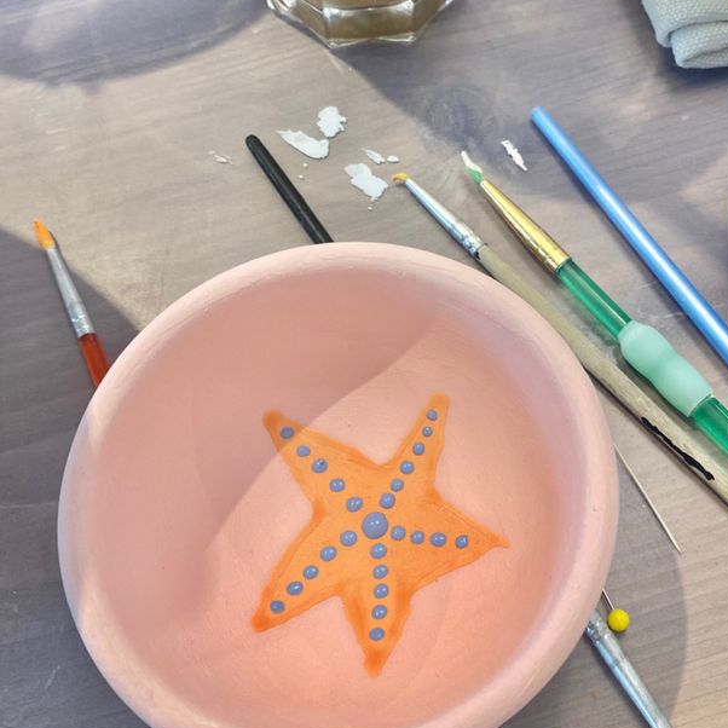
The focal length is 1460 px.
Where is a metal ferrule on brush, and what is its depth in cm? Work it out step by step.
Pixel: (69, 294)
Edges: (50, 247), (85, 334)
Apparent size = sqrt((85 - 50)^2 + (334 - 247)^2) = 94 px
Physical size: about 2.4 cm
Distance from the camera = focal length * physical size / apparent size = 1460 * 2.4 / 94 = 37.3 cm
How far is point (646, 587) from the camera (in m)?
0.342
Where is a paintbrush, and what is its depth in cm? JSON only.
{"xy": [97, 374], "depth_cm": 35.7}
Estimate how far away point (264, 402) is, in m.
0.350
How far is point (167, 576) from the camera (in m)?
0.324
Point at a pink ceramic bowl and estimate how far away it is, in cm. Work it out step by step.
Pixel: (335, 514)
Edges: (93, 654), (582, 374)
Apparent size = sqrt((582 - 93)^2 + (654 - 374)^2) = 563 px
Physical size: about 12.7 cm
Distance from the camera = focal length * physical size / apparent size = 1460 * 12.7 / 563 = 32.9 cm
